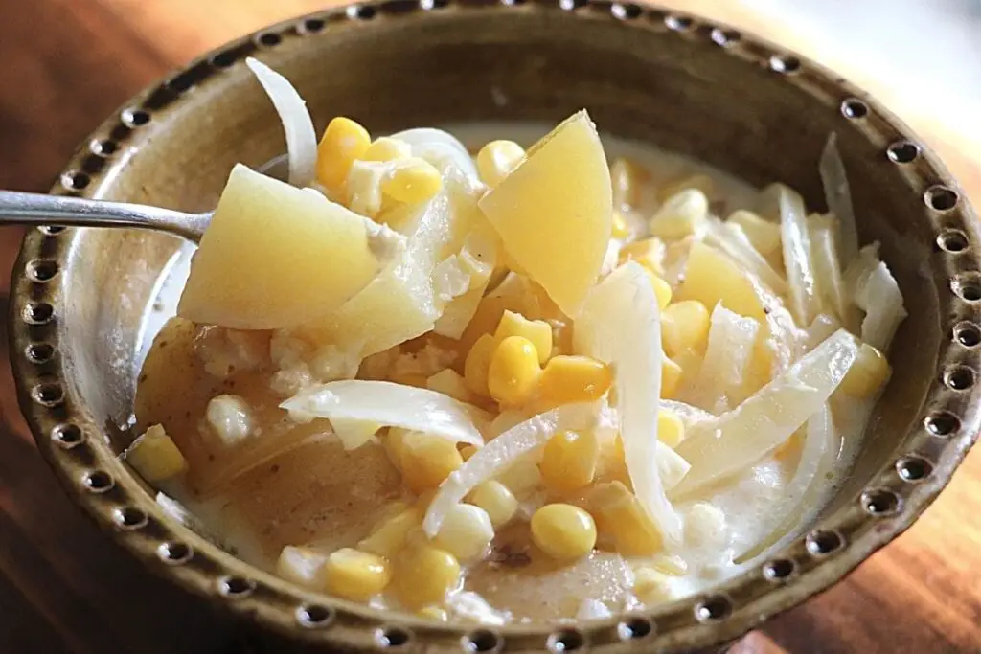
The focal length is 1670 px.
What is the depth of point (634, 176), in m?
0.30
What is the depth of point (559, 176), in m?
0.24
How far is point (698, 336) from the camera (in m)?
0.26
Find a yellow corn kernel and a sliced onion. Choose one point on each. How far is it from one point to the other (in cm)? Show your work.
Yellow corn kernel: pixel (624, 520), depth: about 23.2 cm
Sliced onion: pixel (636, 377), depth: about 23.3 cm
Offset in the image plane: about 2.0 cm
Depth offset = 23.3 - 23.2 = 0.1 cm
Distance = sqrt(offset in the image plane^2 + depth offset^2) = sqrt(2.0^2 + 0.1^2) = 2.0 cm
